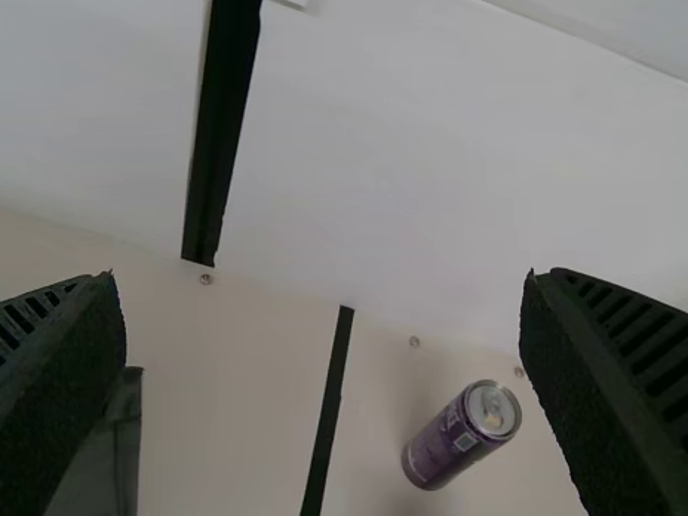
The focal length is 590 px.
Would the can at column 479, row 420 make it through a 3.2 centimetres-wide passage? Answer yes or no.
no

